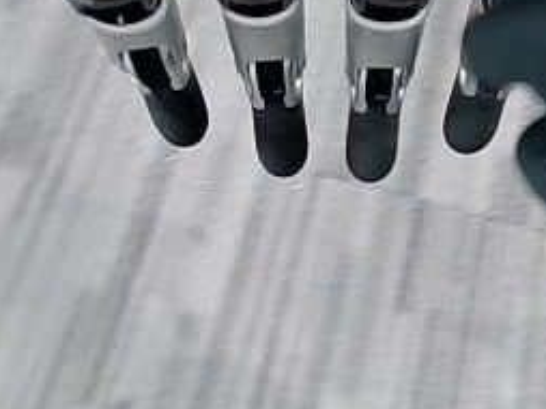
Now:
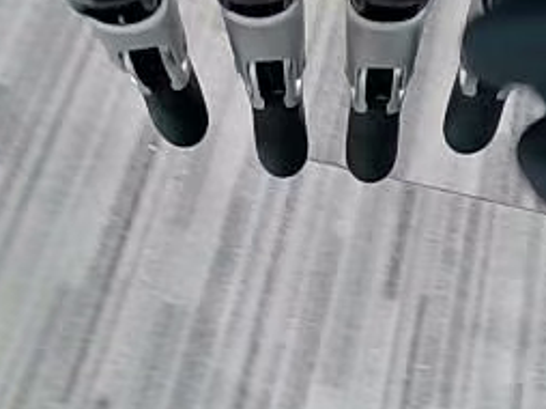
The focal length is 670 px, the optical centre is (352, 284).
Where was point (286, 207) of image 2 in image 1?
[300, 222]
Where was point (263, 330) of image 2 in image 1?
[276, 339]
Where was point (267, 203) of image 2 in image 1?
[281, 217]
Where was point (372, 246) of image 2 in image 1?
[381, 260]
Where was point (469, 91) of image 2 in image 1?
on the gripper
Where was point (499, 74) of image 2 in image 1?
on the gripper
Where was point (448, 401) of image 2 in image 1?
out of view
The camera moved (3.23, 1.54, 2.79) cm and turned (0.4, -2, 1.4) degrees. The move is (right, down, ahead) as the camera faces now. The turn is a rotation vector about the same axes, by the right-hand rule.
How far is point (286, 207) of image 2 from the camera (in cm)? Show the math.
In image 1: (300, 222)
Lens distortion: small
Without the rotation = (300, 222) rotated by (-0.4, 2, -1.4) degrees = (322, 228)
Shift in x = 322 − 286 = 36 px
Pixels from centre = 322 − 352 = -30 px
Depth = (focal length × move right − pixels from centre × move ahead) ÷ shift = (670 × 3.23 − (-30) × 2.79) ÷ 36 = (2164.1 − (-83.7)) ÷ 36 = 2247.8 ÷ 36 = 62.4 cm
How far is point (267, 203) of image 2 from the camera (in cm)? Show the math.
In image 1: (281, 217)
Lens distortion: small
Without the rotation = (281, 217) rotated by (-0.4, 2, -1.4) degrees = (303, 223)
Shift in x = 303 − 267 = 36 px
Pixels from centre = 303 − 352 = -49 px
Depth = (focal length × move right − pixels from centre × move ahead) ÷ shift = (670 × 3.23 − (-49) × 2.79) ÷ 36 = (2164.1 − (-136.71)) ÷ 36 = 2300.81 ÷ 36 = 63.9 cm
